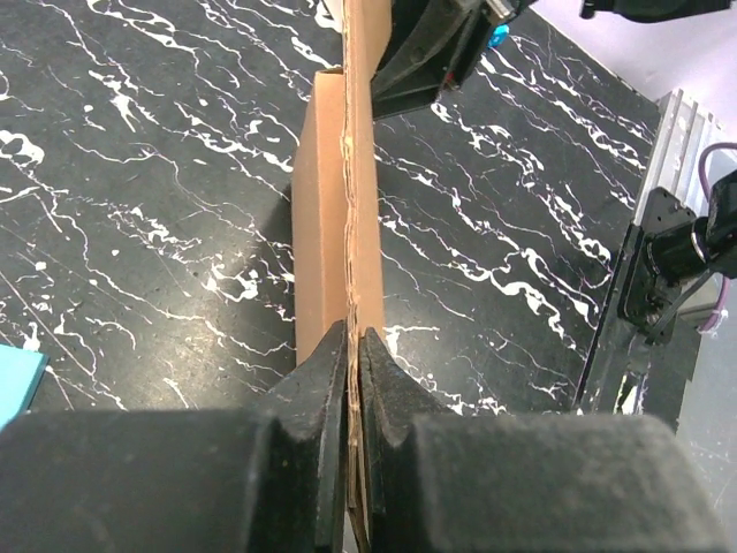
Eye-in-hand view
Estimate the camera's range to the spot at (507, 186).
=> 48.7 centimeters
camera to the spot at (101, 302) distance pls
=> 32.6 centimeters
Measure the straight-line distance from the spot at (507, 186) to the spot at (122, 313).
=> 39.0 centimeters
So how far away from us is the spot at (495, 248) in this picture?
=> 45.7 centimeters
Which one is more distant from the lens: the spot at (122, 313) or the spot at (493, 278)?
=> The spot at (493, 278)
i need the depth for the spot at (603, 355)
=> 46.7 centimeters
